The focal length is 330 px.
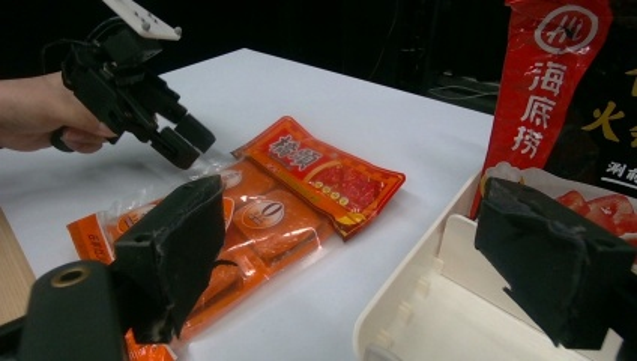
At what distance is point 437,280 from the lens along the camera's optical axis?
0.24m

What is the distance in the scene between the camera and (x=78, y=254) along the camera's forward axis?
259mm

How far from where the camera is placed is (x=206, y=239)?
79 mm

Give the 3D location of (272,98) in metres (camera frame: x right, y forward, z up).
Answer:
(-0.071, 0.517, 0.129)

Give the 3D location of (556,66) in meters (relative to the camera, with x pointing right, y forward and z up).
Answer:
(0.131, 0.178, 0.062)

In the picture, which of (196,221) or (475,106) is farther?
(475,106)

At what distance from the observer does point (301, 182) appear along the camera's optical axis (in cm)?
32.3

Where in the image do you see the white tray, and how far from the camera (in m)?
(419, 248), 0.205 m

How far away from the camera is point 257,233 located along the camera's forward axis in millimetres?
261

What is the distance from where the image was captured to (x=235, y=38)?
56.83 inches

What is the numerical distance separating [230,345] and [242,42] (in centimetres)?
150.6

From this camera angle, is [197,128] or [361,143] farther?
[361,143]

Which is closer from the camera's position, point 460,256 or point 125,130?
point 460,256

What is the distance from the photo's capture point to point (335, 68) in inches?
65.66

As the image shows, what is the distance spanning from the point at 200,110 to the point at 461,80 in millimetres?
2019

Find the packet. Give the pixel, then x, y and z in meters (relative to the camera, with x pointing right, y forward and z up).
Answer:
(278, 209), at (-0.033, 0.278, -0.025)

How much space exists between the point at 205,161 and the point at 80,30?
0.89 meters

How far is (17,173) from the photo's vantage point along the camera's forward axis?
0.37 metres

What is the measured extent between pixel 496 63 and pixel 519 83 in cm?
208.3
